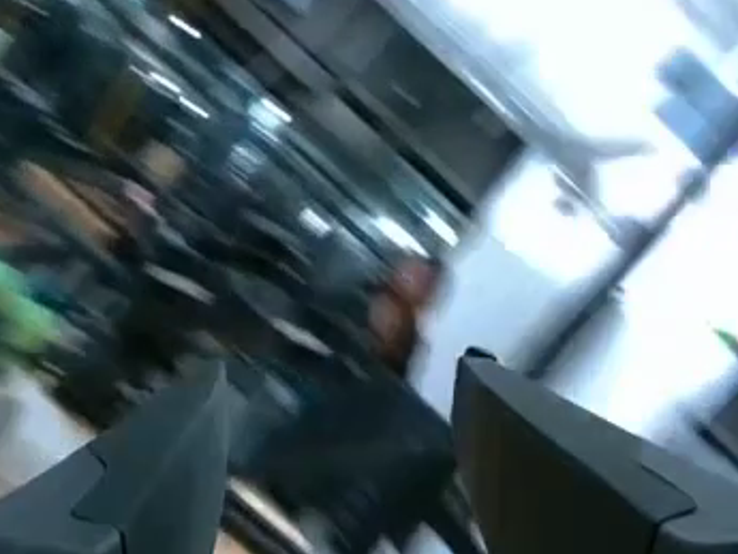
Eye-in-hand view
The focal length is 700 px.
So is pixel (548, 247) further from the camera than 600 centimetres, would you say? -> No
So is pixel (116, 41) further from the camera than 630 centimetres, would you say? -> No
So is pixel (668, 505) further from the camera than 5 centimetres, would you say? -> Yes
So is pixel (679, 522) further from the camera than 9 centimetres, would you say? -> No
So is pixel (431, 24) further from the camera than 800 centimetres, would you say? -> No
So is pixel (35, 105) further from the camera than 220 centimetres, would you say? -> Yes
